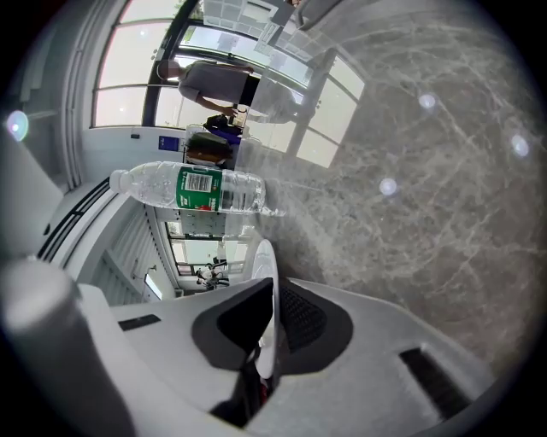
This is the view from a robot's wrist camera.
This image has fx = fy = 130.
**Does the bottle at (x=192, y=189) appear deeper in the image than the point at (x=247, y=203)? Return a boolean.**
false

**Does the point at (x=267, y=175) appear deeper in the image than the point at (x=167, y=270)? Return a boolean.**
false

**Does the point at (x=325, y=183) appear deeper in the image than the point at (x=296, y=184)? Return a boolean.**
false

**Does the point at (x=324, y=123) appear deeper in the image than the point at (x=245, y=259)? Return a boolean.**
false

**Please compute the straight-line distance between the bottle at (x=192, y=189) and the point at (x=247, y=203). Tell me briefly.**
approx 7.5 cm

